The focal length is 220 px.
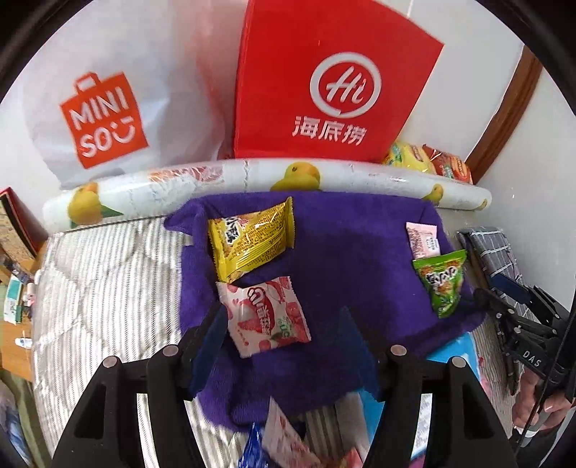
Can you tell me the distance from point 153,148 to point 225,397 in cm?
22.7

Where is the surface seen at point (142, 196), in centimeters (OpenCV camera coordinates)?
(-14.5, -5.6, 18.8)

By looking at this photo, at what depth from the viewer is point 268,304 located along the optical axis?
0.181m

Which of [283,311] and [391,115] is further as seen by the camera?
[391,115]

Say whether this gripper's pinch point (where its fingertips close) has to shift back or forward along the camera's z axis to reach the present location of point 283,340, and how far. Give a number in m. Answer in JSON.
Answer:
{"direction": "forward", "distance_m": 0.045}

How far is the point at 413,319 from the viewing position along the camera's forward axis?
222 mm

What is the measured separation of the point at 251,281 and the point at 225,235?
0.164 ft

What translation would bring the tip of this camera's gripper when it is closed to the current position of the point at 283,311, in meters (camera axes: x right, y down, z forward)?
(0.000, 0.017, 0.054)

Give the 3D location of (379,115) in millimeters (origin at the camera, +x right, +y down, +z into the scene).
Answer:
(120, -170, 221)

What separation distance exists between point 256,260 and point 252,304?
38 mm

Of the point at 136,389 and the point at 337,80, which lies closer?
the point at 136,389

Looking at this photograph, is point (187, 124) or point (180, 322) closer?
point (180, 322)

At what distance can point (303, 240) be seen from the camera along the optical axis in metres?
0.250

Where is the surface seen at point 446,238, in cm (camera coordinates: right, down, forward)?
(24.7, -1.8, 27.1)

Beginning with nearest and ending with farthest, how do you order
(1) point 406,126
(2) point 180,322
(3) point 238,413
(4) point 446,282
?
1. (3) point 238,413
2. (2) point 180,322
3. (4) point 446,282
4. (1) point 406,126

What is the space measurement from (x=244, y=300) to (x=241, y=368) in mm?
56

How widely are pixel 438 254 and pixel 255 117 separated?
29.6 centimetres

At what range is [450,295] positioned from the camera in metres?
0.204

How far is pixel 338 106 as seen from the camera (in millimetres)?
207

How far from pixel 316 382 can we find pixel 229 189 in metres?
0.199

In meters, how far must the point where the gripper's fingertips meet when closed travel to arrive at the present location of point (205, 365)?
0.064

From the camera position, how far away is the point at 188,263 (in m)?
0.175

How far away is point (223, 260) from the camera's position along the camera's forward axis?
19.6 centimetres

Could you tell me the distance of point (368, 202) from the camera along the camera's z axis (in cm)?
27.4

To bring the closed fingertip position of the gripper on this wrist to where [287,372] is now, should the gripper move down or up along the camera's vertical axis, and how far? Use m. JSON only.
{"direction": "down", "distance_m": 0.070}

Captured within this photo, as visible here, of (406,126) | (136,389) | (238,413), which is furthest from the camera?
(406,126)

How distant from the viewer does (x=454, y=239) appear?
334 mm
